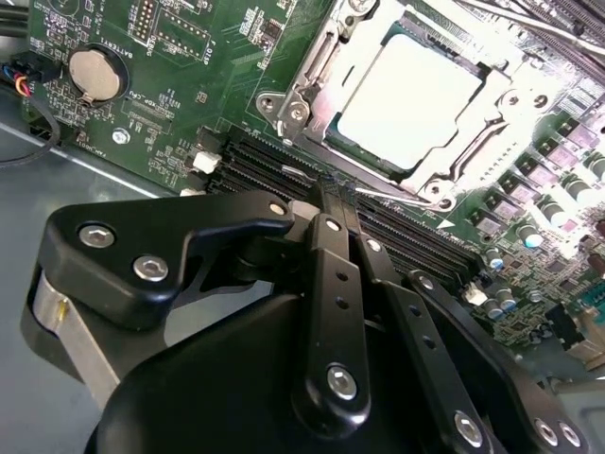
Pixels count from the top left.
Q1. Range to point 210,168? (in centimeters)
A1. 15.6

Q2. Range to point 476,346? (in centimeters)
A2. 9.7

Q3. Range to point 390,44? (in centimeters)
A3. 13.2

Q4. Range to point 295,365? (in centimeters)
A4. 6.7

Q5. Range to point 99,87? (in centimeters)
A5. 15.2

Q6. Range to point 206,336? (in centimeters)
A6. 6.8

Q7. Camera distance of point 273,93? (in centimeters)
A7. 15.3

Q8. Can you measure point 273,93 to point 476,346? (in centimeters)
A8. 11.7

